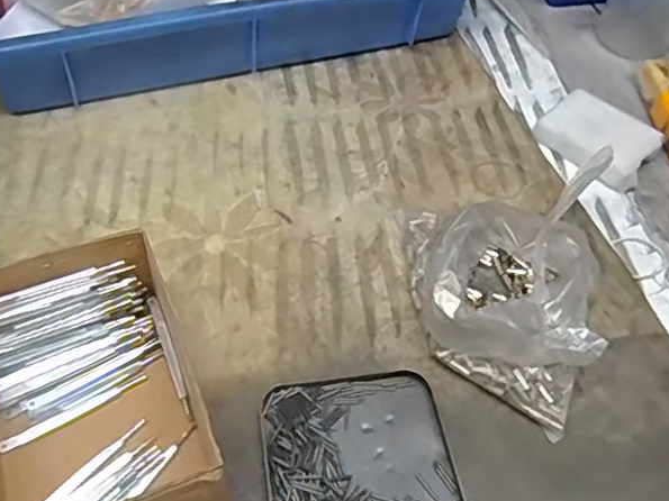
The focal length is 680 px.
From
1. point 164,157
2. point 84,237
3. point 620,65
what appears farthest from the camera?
point 620,65

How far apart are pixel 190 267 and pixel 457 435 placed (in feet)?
0.65

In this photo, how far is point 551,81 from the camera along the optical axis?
23.36 inches

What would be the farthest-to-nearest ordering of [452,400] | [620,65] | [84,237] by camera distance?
[620,65] > [84,237] > [452,400]

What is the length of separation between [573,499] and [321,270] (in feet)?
0.65

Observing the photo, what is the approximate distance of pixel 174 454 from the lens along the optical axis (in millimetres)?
373

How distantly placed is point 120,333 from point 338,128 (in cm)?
24.5

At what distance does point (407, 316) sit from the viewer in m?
0.45

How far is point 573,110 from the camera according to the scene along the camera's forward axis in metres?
0.55

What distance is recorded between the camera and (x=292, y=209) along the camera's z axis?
491 millimetres

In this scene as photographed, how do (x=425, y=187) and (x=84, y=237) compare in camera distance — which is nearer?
(x=84, y=237)

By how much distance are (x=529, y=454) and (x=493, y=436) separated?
2.1 centimetres

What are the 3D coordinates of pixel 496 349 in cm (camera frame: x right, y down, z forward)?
(9.3, 5.7, 40.6)

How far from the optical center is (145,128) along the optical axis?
0.52 metres

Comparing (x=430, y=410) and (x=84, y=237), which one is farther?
(x=84, y=237)

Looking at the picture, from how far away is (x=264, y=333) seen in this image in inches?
16.97

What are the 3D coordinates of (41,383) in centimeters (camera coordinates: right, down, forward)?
(-16.6, 7.5, 38.2)

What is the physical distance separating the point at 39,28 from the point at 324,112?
255 millimetres

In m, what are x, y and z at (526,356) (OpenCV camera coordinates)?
(0.111, 0.061, 0.407)

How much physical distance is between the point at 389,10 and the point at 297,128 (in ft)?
0.42

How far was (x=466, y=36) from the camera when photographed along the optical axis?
24.64 inches

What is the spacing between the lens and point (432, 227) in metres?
0.48

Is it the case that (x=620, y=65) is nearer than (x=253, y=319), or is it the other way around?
(x=253, y=319)
